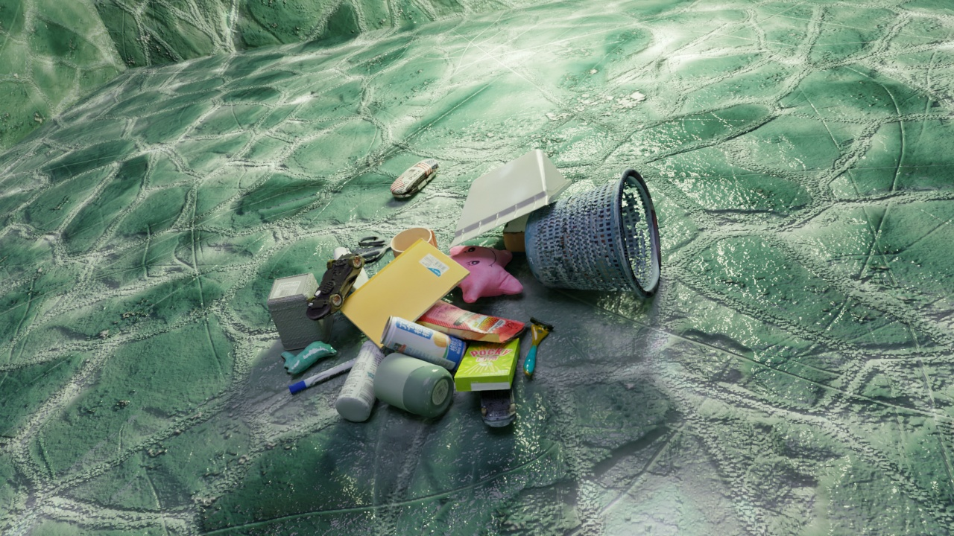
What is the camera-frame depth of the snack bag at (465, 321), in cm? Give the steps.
Edges: (425, 312), (516, 337)
Physical size across the line of sight ~ 16.4 cm
Apparent size = sqrt((516 - 425)**2 + (337 - 312)**2) = 94 px
Focal length ~ 680 px
Distance = focal length * physical size / apparent size = 680 * 16.4 / 94 = 118.6 cm
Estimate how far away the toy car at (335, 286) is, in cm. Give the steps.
Edges: (350, 253), (319, 320)
Physical size across the line of sight ~ 13.4 cm
Apparent size = sqrt((350 - 319)**2 + (320 - 253)**2) = 74 px
Distance = focal length * physical size / apparent size = 680 * 13.4 / 74 = 123.1 cm
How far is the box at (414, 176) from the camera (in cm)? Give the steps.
Edges: (394, 196), (436, 160)
Physical size across the line of sight ~ 13.9 cm
Apparent size = sqrt((436 - 394)**2 + (196 - 160)**2) = 55 px
Distance = focal length * physical size / apparent size = 680 * 13.9 / 55 = 171.9 cm
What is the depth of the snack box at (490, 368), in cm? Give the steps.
Edges: (455, 372), (515, 372)
Physical size across the line of sight ~ 9.6 cm
Apparent size = 515 - 455 = 60 px
Distance = focal length * physical size / apparent size = 680 * 9.6 / 60 = 108.8 cm
